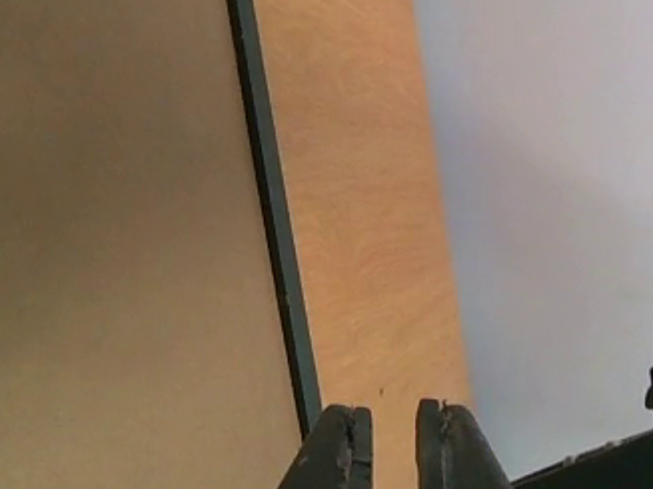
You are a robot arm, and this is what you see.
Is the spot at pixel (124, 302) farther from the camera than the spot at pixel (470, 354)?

No.

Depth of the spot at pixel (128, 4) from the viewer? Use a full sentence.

The camera sees the spot at pixel (128, 4) at a depth of 29.2 centimeters.

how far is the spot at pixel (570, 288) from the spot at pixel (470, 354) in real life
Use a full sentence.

The 3D distance between the spot at pixel (470, 354) and the spot at pixel (570, 288) comes to 11.5 centimeters.

